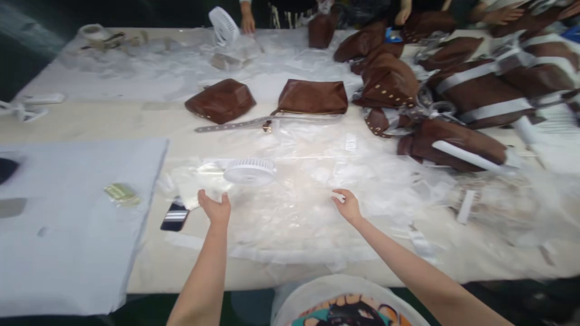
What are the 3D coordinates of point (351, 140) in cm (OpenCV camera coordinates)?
(26.3, -14.5, 67.8)

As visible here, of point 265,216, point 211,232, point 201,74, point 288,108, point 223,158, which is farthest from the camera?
point 201,74

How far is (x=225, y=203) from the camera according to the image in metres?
0.45

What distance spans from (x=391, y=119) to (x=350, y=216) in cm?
60.9

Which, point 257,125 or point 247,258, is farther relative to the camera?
point 257,125

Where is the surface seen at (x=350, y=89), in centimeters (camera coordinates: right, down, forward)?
(29.9, -55.1, 78.9)

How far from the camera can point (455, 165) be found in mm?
560

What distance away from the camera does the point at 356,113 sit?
732mm

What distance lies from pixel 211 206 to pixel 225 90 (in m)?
0.64

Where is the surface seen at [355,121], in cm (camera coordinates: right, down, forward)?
(30.3, -28.6, 72.3)

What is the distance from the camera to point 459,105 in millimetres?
554

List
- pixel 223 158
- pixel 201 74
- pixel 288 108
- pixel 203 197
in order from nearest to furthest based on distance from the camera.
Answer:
pixel 203 197 → pixel 223 158 → pixel 288 108 → pixel 201 74

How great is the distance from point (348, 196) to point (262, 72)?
1.01 m

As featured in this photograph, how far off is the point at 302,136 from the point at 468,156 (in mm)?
590

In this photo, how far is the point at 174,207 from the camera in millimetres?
555

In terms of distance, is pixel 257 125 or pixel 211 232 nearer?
pixel 211 232

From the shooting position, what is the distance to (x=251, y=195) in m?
0.58

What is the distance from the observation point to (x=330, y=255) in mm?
483

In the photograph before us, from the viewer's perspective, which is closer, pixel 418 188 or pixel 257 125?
pixel 418 188

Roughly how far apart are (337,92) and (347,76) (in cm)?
33.0

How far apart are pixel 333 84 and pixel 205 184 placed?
806mm

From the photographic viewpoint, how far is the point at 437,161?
1.846ft

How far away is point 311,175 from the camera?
626mm
